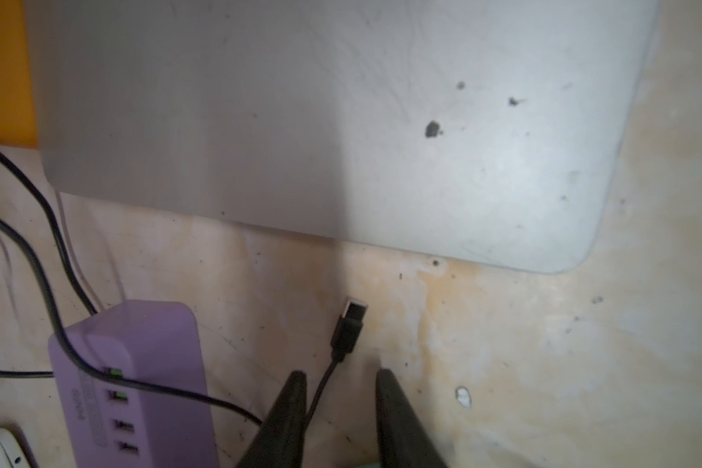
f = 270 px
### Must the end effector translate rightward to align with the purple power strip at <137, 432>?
no

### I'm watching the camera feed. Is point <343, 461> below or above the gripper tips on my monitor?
below

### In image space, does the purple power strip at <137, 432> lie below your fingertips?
yes

